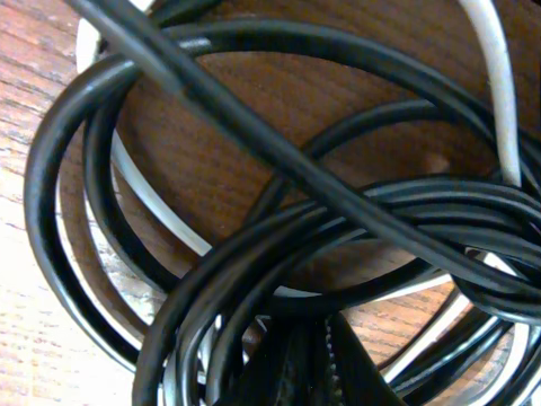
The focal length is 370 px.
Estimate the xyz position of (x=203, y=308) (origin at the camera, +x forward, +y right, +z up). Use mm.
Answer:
(74, -13, -21)

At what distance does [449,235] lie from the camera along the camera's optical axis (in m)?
0.069

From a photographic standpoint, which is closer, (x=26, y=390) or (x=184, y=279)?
(x=184, y=279)

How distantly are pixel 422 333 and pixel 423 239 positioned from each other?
47 millimetres

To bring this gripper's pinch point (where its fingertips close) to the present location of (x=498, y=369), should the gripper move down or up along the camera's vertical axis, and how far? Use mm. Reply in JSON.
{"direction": "down", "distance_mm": 17}

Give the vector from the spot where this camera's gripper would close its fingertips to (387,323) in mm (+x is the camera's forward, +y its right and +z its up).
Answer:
(3, 23, 1)

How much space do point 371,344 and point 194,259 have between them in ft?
0.179

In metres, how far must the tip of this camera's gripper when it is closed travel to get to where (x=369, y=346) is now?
0.020

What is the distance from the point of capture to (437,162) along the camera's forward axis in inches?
3.13

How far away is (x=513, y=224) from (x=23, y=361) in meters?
0.115

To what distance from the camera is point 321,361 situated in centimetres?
7.2

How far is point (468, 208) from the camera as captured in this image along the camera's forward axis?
0.227 feet

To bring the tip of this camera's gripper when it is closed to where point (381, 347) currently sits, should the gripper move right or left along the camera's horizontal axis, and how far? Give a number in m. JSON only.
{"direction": "right", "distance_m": 0.022}

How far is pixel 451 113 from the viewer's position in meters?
0.069

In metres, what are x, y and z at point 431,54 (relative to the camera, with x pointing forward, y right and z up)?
(0.070, 0.032, 0.030)

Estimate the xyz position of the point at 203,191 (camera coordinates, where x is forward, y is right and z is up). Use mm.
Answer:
(78, -14, 2)

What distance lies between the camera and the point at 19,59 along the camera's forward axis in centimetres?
6.6

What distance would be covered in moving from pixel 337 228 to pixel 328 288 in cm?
2.4

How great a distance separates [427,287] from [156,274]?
2.59 inches

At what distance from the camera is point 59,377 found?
96 millimetres

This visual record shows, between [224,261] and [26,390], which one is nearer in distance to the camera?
[224,261]

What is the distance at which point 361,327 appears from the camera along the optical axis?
0.318 ft

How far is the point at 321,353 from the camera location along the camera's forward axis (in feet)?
0.244

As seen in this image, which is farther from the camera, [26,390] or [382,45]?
[26,390]
